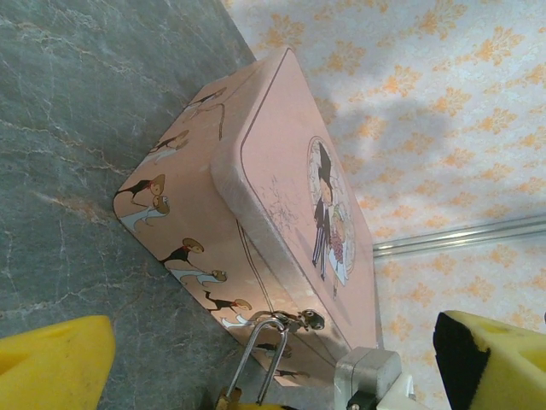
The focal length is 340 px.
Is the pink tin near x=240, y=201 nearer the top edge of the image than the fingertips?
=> Yes.
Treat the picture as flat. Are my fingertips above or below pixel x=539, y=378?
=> In the picture, the fingertips are above pixel x=539, y=378.
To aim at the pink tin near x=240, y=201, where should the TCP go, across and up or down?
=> Correction is 1.6 centimetres left and 0.6 centimetres up.
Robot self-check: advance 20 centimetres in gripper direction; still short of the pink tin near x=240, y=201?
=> No.
